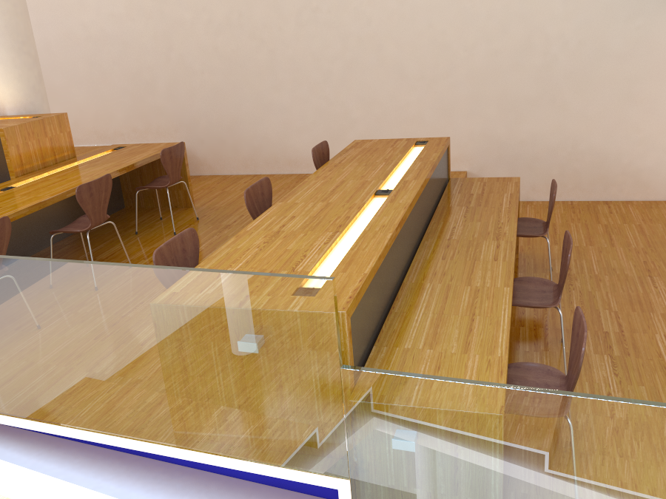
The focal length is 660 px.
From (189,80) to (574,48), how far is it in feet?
12.7

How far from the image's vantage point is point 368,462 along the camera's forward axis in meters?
2.27

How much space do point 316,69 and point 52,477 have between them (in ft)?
15.9

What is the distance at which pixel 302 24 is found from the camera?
652 centimetres

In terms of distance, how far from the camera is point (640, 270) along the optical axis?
4.67 metres

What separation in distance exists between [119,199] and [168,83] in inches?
65.0

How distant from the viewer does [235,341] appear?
90.5 inches

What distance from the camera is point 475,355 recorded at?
2517 mm

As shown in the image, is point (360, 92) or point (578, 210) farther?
point (360, 92)

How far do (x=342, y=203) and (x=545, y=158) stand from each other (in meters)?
3.48

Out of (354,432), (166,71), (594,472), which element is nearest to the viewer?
(594,472)

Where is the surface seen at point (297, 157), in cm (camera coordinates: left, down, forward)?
(38, -98, 702)

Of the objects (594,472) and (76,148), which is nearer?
(594,472)

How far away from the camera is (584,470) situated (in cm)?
200

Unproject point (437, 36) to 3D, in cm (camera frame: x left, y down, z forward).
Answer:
(-98, -200, 622)

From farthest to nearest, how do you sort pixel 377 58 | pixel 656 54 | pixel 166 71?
pixel 166 71 → pixel 377 58 → pixel 656 54

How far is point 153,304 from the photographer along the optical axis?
237cm

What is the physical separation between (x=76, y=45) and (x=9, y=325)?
548 centimetres

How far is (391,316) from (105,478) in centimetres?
144

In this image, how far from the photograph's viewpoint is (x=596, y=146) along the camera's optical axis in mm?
6176

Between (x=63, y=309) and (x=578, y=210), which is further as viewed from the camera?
(x=578, y=210)

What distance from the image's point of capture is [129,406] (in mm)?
2602

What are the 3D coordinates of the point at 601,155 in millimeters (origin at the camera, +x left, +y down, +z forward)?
(-2499, -875, 6192)
